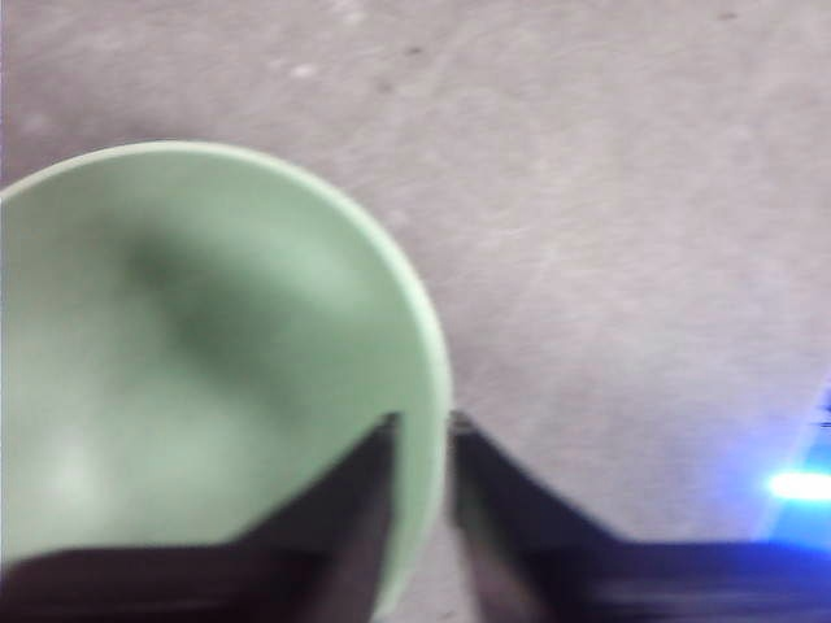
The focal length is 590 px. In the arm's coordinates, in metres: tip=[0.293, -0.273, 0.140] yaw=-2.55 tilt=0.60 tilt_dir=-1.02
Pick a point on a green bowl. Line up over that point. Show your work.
Green bowl: at (214, 321)
Where the gripper would land: (421, 439)
Error right in the picture ≈ -0.081 m
Error up in the picture ≈ 0.047 m
Picture right, in the arm's axes = (cos(yaw), sin(yaw)) = (cos(-2.55), sin(-2.55)) = (-0.830, -0.558)
Picture up, in the arm's axes = (-sin(yaw), cos(yaw)) = (0.558, -0.830)
Move = error right * picture right + error up * picture up = -0.081 * (-0.830, -0.558) + 0.047 * (0.558, -0.830) = (0.093, 0.006) m
Goal = tip + move = (0.293, -0.273) + (0.093, 0.006) = (0.386, -0.267) m
Distance to move = sqrt(0.093^2 + 0.006^2) = 0.093 m
Lined up to begin with (within 0.02 m)? 0.093 >= 0.02, so no
